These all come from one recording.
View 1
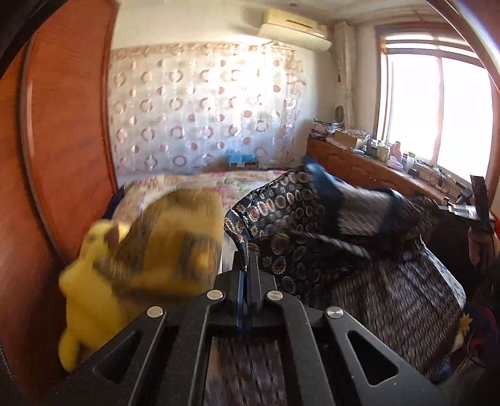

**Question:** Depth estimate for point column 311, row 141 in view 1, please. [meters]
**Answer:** About 2.20 m

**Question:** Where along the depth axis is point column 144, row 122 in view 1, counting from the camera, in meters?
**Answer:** About 1.65 m

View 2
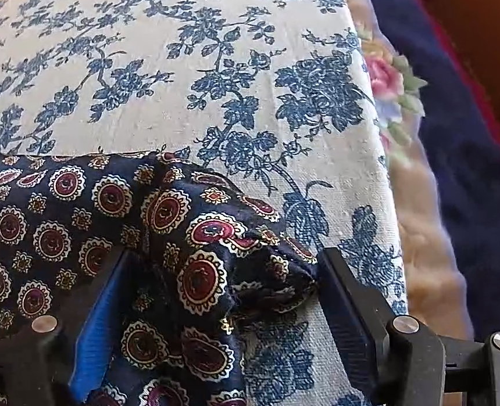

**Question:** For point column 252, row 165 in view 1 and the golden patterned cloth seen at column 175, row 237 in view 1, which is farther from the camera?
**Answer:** Point column 252, row 165 in view 1

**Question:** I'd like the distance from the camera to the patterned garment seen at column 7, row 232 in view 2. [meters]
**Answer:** About 0.12 m

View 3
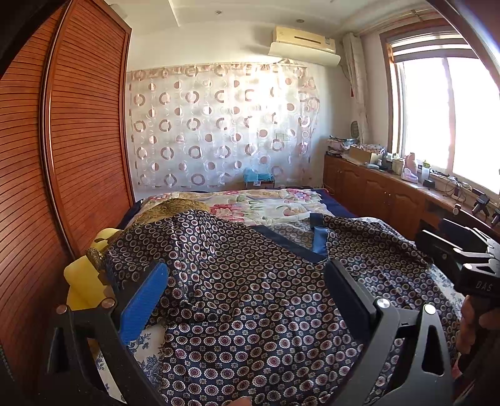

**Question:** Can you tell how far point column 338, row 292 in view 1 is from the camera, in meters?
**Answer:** About 0.16 m

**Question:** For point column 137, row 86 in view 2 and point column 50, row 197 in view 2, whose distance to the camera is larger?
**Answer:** Point column 137, row 86 in view 2

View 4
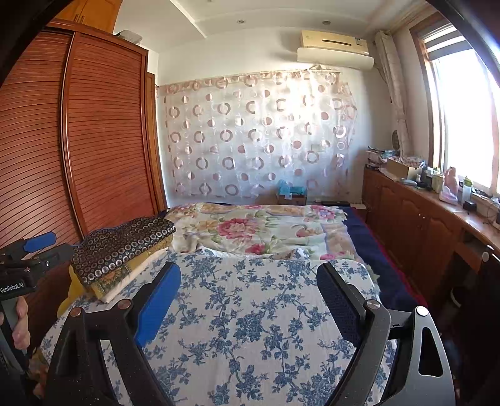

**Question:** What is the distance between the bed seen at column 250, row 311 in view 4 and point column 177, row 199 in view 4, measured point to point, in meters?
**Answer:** About 2.27 m

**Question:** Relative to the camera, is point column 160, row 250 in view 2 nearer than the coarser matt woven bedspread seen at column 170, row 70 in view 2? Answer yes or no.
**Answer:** Yes

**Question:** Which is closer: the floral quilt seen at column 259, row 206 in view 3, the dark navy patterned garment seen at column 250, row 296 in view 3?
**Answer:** The dark navy patterned garment

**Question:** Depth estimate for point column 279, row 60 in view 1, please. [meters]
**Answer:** About 1.68 m

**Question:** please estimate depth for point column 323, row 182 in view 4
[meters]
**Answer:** About 2.04 m

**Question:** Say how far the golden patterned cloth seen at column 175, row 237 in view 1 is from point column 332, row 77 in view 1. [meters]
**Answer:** About 2.69 m

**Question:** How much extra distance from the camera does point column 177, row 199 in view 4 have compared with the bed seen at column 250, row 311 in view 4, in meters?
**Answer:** About 2.05 m

